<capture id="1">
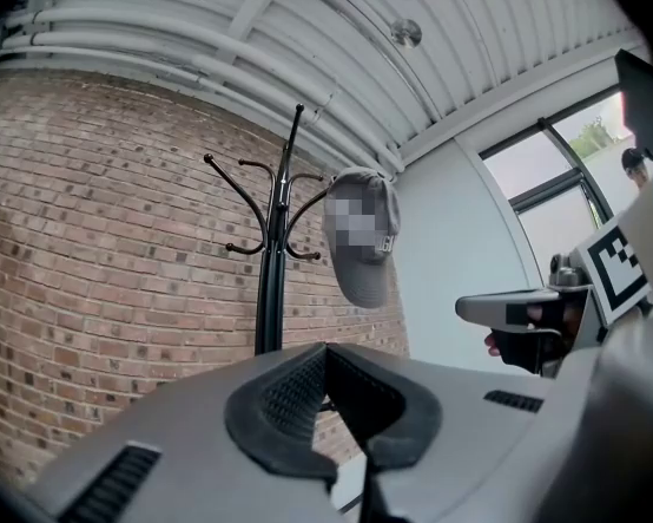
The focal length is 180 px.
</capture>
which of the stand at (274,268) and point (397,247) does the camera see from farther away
Point (397,247) is the more distant one.
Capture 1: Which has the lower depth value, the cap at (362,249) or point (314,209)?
Going with the cap at (362,249).
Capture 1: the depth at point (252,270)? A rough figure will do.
Around 740 mm.
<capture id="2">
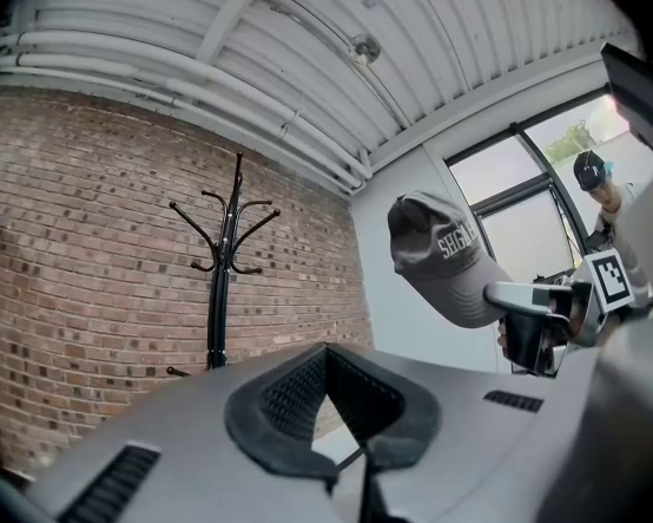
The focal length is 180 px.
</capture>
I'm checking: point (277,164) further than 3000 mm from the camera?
no
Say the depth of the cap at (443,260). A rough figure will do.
Around 192 mm.
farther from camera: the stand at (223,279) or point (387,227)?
My answer is point (387,227).
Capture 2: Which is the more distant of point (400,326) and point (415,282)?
It's point (400,326).
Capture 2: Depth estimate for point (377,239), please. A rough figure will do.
The depth is 1744 mm.
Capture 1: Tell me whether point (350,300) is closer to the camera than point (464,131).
yes
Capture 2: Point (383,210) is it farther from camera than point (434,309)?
yes
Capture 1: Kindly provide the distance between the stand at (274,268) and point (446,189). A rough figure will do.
My estimate is 1689 mm.
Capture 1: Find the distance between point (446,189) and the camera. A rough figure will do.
Approximately 1361 mm.
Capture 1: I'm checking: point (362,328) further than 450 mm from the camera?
yes
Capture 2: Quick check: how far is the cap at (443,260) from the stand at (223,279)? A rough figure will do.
approx 542 mm
